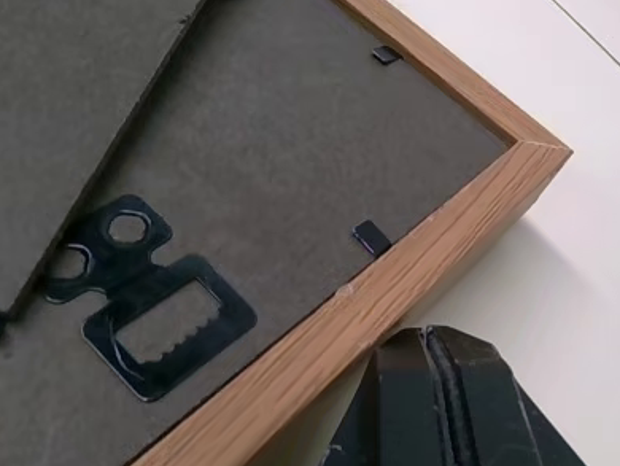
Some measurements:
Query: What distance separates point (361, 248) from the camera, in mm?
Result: About 109 mm
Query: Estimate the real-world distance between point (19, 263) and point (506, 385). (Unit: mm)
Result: About 69 mm
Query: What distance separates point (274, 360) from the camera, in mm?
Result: About 92 mm
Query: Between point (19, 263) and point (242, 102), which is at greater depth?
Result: Point (242, 102)
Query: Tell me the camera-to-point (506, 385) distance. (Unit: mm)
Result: About 70 mm
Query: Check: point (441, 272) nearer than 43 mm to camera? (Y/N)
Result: N
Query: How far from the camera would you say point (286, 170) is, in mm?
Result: About 117 mm
